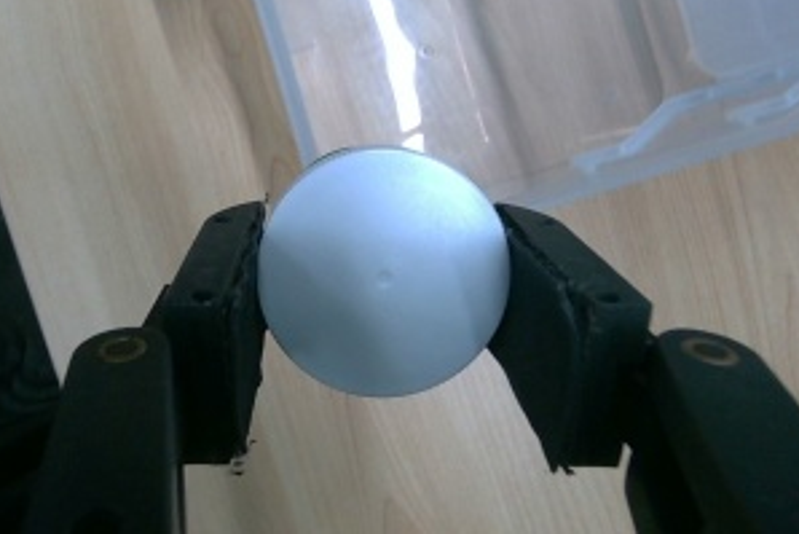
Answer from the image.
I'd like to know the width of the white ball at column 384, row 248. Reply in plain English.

The true width of the white ball at column 384, row 248 is 0.038 metres.

